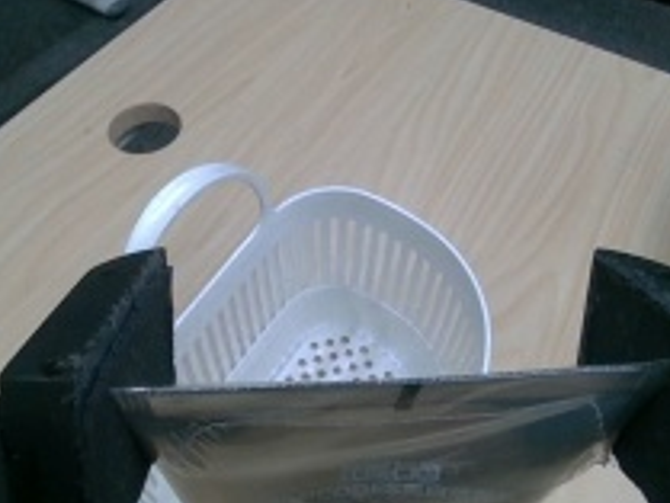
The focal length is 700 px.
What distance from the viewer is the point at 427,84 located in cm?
50.3

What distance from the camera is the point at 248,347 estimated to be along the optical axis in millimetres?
337

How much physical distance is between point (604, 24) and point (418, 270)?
1421 mm

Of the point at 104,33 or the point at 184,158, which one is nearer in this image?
the point at 184,158

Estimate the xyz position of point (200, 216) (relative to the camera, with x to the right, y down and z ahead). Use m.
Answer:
(-0.084, -0.022, 0.430)

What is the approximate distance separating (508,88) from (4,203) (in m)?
0.351

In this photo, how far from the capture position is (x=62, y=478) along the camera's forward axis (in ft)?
0.226

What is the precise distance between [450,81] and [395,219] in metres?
0.235

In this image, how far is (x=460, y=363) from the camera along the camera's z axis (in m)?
0.301

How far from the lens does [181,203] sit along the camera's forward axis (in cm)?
23.3

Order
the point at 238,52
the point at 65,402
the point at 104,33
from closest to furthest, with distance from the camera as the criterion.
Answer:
the point at 65,402 → the point at 238,52 → the point at 104,33

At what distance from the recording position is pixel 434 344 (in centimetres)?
33.5

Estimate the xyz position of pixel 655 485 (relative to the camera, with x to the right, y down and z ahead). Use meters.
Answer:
(0.038, 0.028, 0.084)

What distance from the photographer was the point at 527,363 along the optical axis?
373 mm

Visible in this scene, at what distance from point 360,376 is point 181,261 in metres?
0.129

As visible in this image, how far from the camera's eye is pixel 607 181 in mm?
453

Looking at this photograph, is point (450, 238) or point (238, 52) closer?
point (450, 238)

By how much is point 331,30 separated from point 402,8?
2.48 inches

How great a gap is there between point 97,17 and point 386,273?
1.516 meters

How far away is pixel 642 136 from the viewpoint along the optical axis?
0.478 meters

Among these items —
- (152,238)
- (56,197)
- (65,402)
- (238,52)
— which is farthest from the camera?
(238,52)

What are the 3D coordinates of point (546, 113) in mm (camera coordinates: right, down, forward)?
(147, -96, 489)

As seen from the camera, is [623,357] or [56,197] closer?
[623,357]
